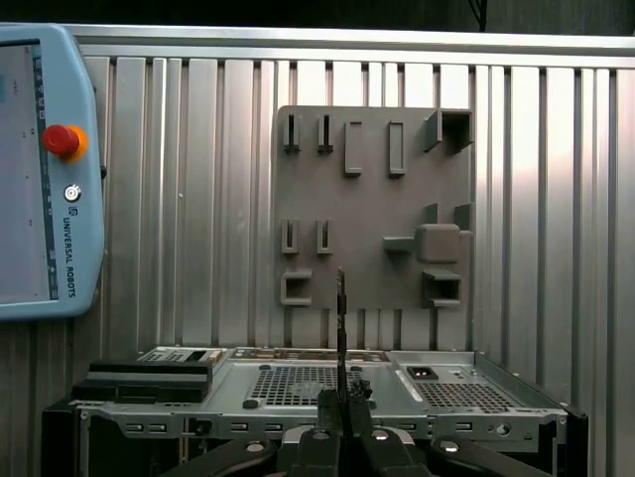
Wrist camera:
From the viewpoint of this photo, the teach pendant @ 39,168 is 15 inches away.
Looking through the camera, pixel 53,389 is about 16 inches away.
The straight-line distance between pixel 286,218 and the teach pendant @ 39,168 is 10 inches.
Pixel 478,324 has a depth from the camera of 17 inches.
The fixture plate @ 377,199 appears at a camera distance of 17 inches.
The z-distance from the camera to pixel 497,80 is 17 inches.
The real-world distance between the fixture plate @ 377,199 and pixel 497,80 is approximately 8 inches.
